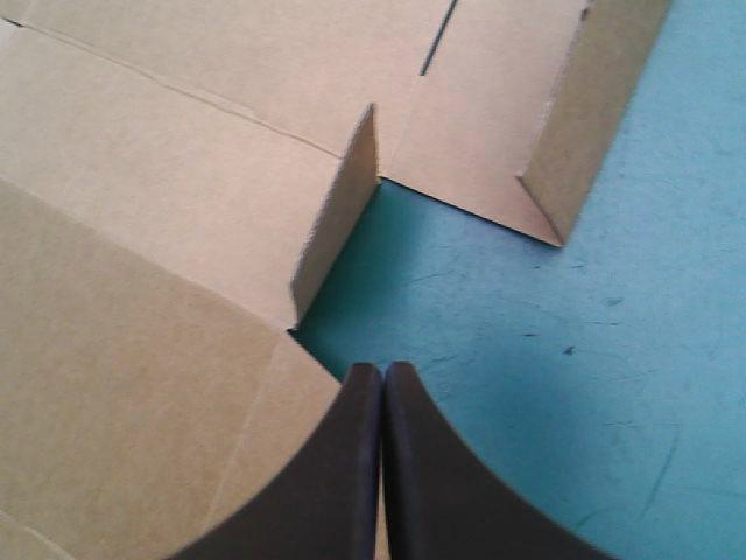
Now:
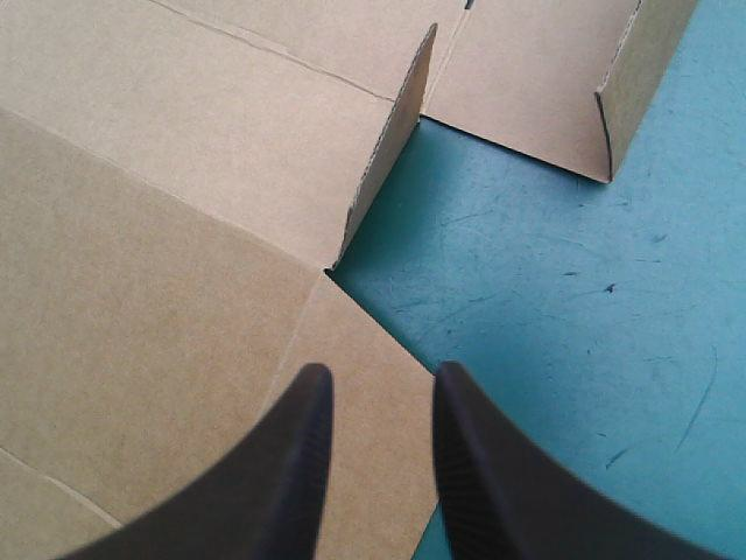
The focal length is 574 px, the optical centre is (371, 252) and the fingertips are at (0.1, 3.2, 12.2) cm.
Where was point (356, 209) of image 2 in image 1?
[307, 275]
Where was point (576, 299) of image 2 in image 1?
[536, 361]
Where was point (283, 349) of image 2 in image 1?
[248, 408]
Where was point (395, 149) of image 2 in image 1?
[350, 213]
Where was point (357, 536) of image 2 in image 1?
out of view
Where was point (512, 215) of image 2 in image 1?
[471, 275]
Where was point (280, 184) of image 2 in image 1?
[245, 245]
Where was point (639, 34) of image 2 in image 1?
[560, 117]
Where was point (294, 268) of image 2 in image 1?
[258, 328]
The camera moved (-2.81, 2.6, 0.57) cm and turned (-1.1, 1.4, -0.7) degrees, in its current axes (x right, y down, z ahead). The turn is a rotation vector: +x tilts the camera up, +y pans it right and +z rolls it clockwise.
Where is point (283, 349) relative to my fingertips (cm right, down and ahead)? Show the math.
Match in image 1: (248, 408)
Lens distortion: small
Corrected for the turn = (248, 408) rotated by (1.1, -1.4, 0.7) degrees = (232, 395)
Parallax in x = 232 - 283 = -51 px
Pixels from centre = 232 - 371 = -139 px
Depth = (focal length * move right - pixels from centre * move ahead) / parallax = (574 * (-2.81) - (-139) * 0.57) / (-51) = (-1612.94 - (-79.23)) / (-51) = -1533.71 / (-51) = 30.1 cm
Right of the camera = (x - centre x) * depth / focal length = (283 - 371) * 30.1 / 574 = -4.6 cm
Down from the camera = (y - centre y) * depth / focal length = (349 - 252) * 30.1 / 574 = 5.1 cm
Offset = (right, down, depth) - fingertips = (-4.6, 5.1, 30.1) - (0.1, 3.2, 12.2) = (-4.7, 1.9, 17.9) cm
Would the fingertips close on that exact spot? no
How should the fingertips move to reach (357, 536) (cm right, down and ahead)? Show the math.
Match in image 1: out of view, so can't triangulate
Estimated depth ≈ 28.0 cm
Right of the camera ≈ -0.7 cm
Down from the camera ≈ 13.7 cm
Offset = (right, down, depth) - fingertips = (-0.7, 13.7, 28.0) - (0.1, 3.2, 12.2) = (-0.8, 10.5, 15.8) cm
Would the fingertips close on that exact spot? no
